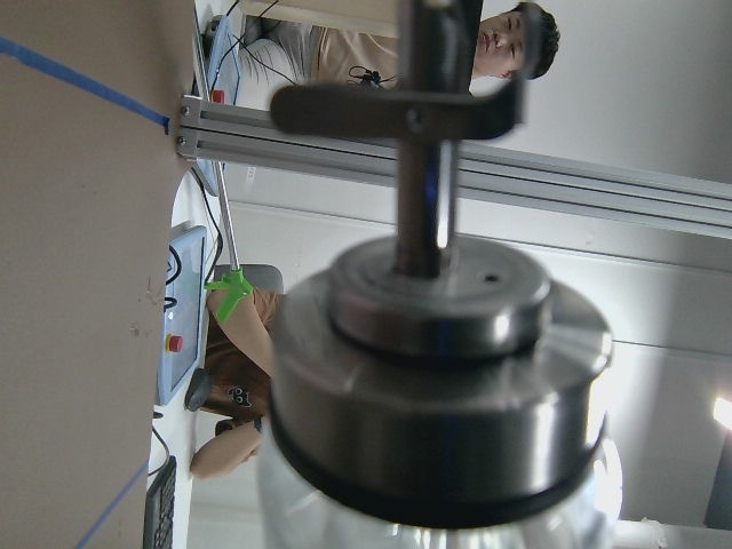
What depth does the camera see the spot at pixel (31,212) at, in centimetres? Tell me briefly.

From where the picture was taken, the spot at pixel (31,212) is about 33.7 centimetres away.

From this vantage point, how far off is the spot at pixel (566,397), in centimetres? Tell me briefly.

The camera is separated from the spot at pixel (566,397) by 14.0 centimetres.

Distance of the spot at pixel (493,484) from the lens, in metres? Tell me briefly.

The depth of the spot at pixel (493,484) is 0.138 metres.

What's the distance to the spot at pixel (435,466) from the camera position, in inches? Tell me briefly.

The estimated depth of the spot at pixel (435,466) from the camera is 5.3 inches.

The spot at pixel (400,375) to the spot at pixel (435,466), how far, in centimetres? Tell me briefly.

distance from the spot at pixel (400,375) to the spot at pixel (435,466) is roughly 2.4 centimetres

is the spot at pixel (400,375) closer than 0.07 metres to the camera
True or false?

false

